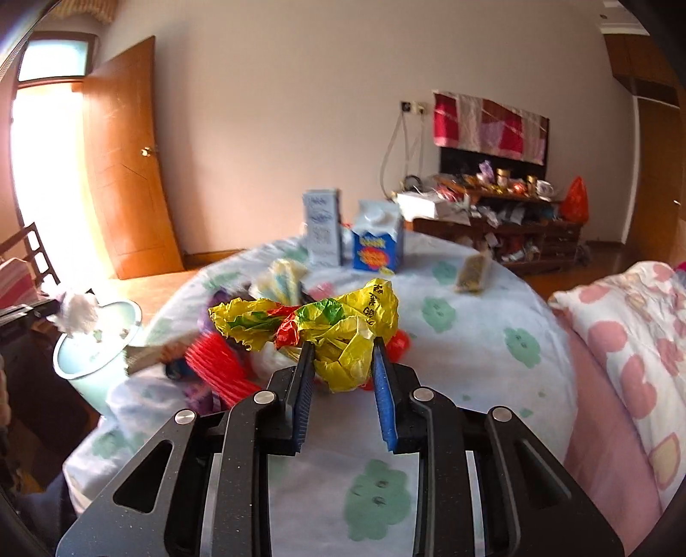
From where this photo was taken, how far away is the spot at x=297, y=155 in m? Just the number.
1.59
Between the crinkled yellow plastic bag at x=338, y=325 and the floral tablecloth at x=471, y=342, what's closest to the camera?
crinkled yellow plastic bag
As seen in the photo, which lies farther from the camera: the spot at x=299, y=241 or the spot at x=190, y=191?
spot at x=190, y=191
